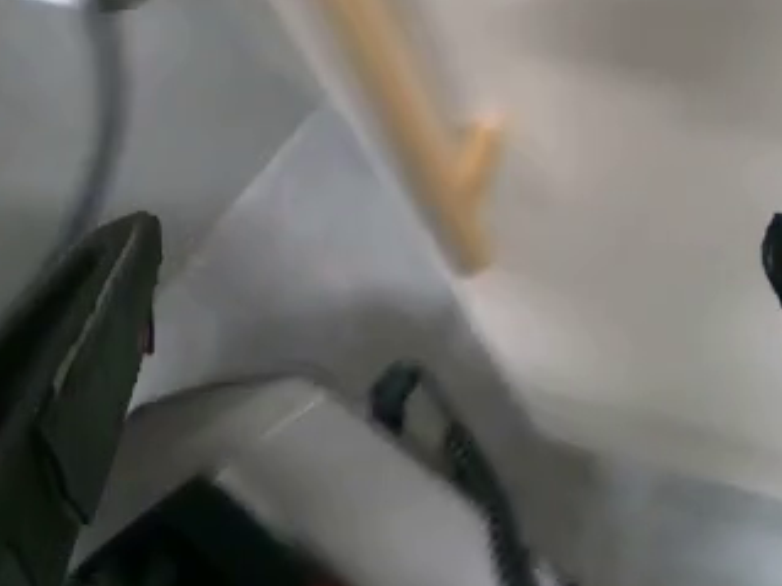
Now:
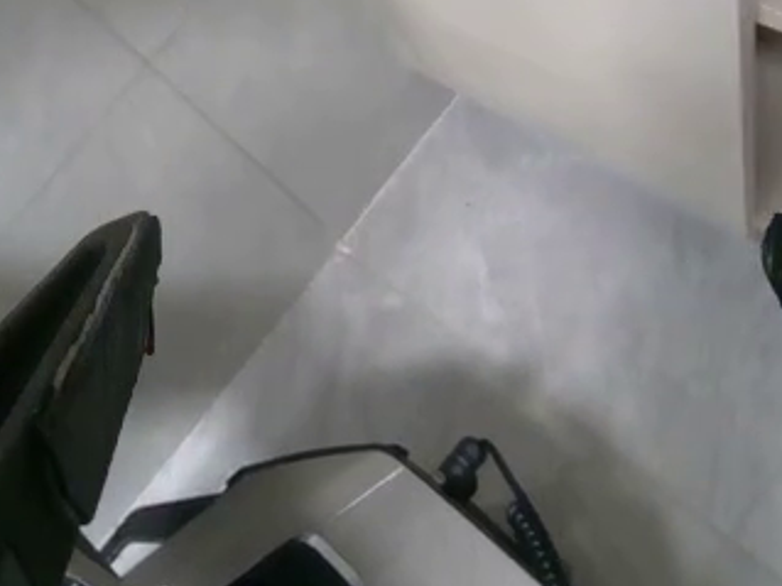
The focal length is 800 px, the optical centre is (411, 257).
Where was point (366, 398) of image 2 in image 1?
[290, 333]
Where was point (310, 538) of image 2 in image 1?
[220, 472]
